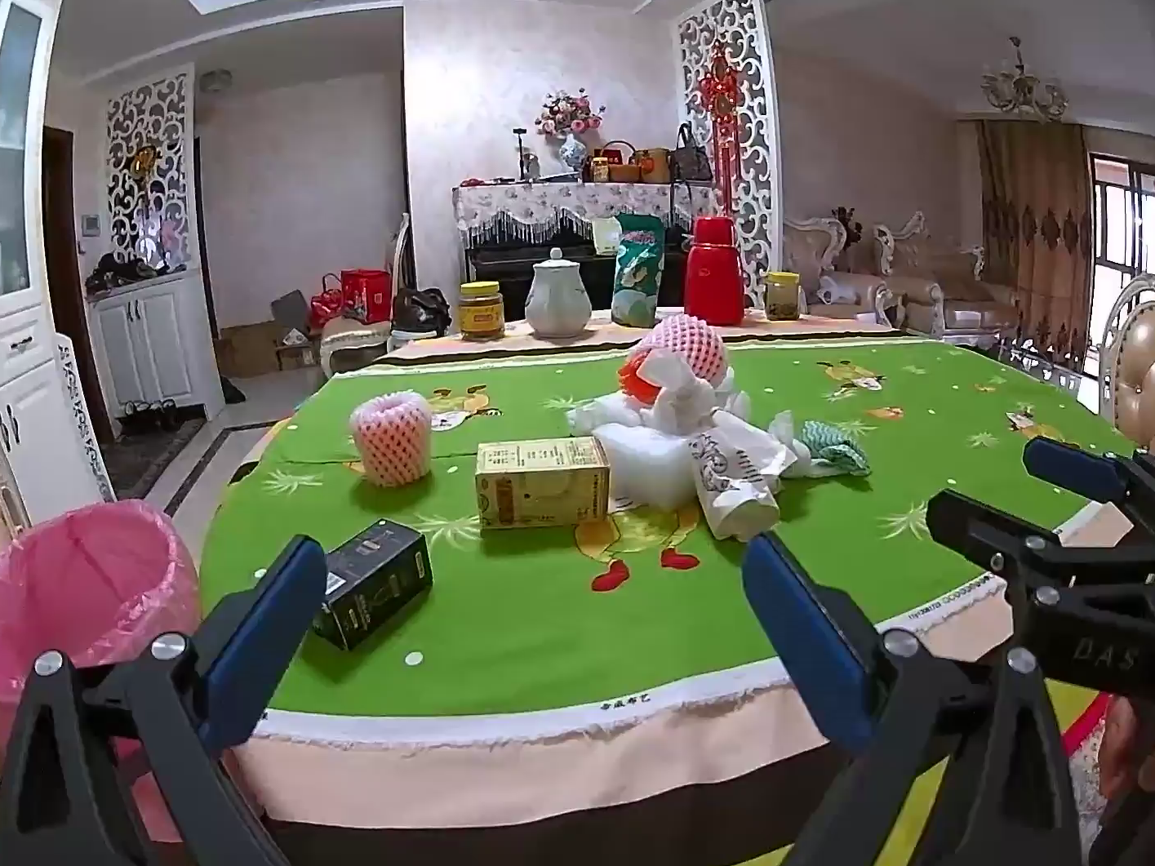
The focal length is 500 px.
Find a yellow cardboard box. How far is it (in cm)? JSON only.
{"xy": [530, 481], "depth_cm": 35.9}
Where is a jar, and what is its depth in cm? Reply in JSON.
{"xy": [480, 297], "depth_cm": 95.7}
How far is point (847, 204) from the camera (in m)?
3.38
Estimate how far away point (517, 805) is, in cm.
16.1
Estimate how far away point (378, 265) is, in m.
3.85
